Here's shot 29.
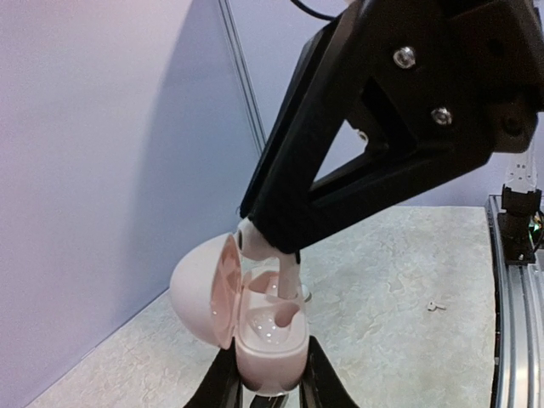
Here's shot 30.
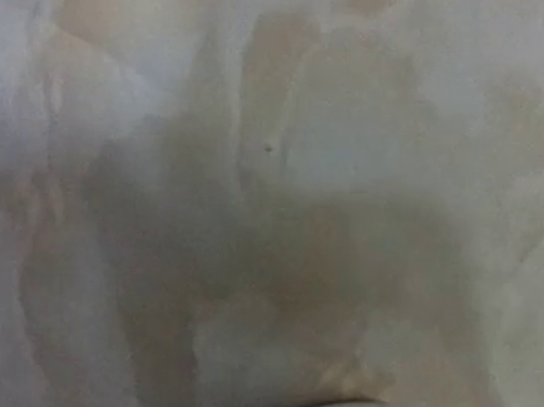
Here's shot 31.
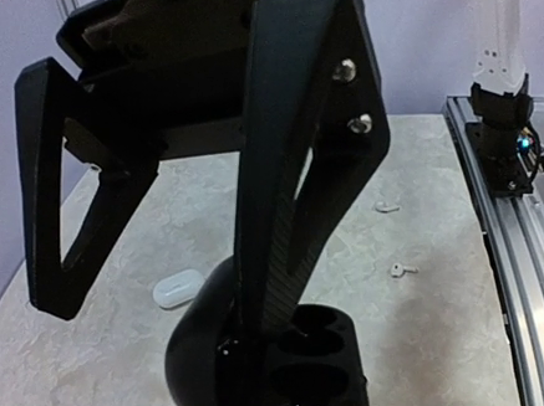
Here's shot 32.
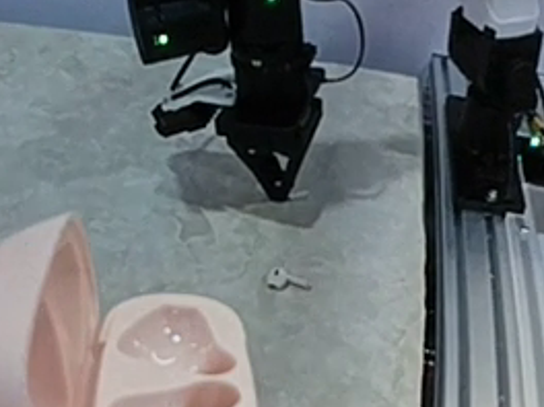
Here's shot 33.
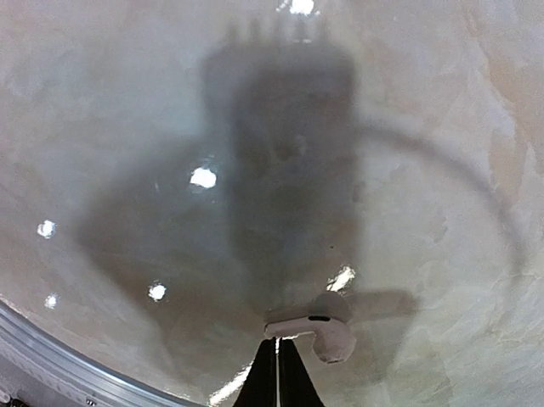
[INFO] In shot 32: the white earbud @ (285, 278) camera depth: 54 cm
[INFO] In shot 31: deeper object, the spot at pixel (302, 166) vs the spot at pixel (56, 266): the spot at pixel (56, 266)
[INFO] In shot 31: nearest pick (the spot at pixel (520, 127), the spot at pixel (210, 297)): the spot at pixel (210, 297)
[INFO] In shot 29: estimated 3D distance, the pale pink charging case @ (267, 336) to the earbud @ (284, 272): 2 cm
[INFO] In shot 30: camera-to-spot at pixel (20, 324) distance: 8 cm
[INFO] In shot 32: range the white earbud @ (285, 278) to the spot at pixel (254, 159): 11 cm
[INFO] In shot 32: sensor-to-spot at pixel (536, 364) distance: 49 cm
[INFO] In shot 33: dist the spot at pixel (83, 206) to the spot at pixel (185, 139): 5 cm
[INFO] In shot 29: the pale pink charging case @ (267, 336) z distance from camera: 7 cm
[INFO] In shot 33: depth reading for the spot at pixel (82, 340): 13 cm
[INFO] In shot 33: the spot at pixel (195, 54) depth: 6 cm
